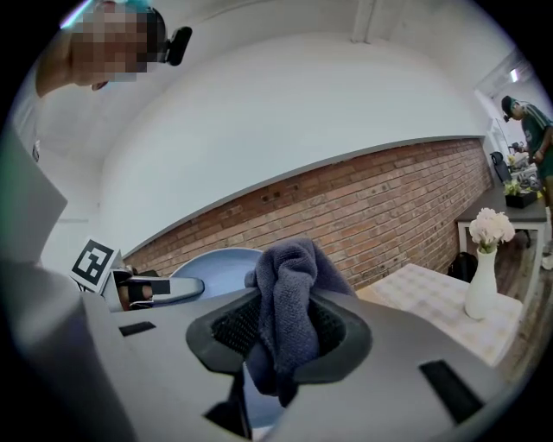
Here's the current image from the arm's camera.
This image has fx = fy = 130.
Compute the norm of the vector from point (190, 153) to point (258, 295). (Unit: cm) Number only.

96.8

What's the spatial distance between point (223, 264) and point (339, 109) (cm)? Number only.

92.9

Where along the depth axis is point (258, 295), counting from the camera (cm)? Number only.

8.8

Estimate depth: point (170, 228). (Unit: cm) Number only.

80.0

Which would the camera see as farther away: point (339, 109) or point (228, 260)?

point (339, 109)

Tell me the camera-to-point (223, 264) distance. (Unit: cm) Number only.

19.2

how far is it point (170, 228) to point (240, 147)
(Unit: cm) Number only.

75.5

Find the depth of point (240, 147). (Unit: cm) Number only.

65.7

